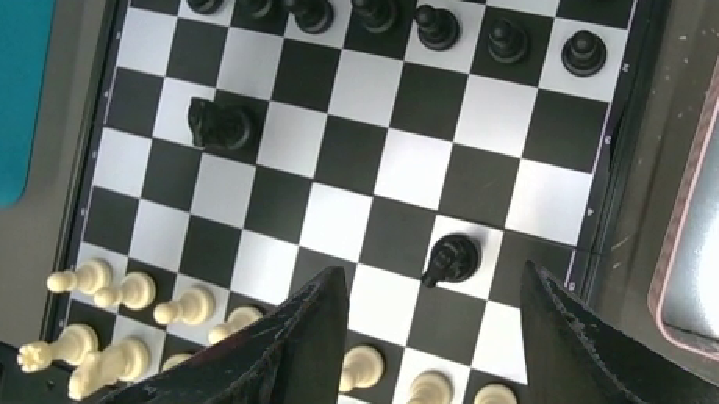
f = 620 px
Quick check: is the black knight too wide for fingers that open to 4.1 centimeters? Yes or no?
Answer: No
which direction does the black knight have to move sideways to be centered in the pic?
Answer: Right
